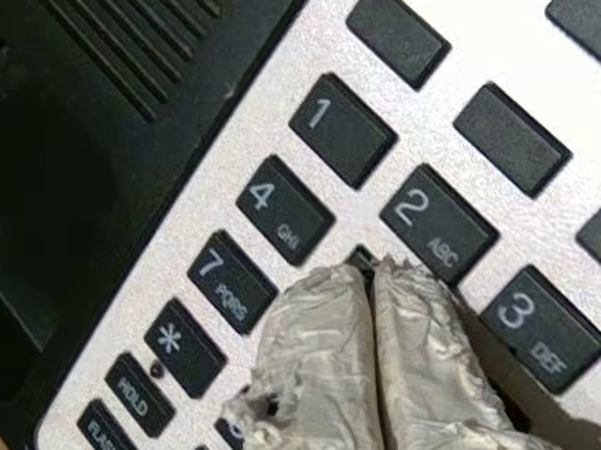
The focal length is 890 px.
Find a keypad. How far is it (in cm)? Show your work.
Position in the image: (435, 222)
Opposite edges: (399, 188), (474, 261)
Apparent size = √((474 - 399)² + (261 - 188)²) = 105 px
Physical size ≈ 1.4 cm
Distance from the camera = focal length · physical size / apparent size = 890 · 1.4 / 105 = 11.9 cm
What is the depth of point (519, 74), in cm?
11.1
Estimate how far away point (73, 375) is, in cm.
16.5
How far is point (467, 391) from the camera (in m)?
0.098
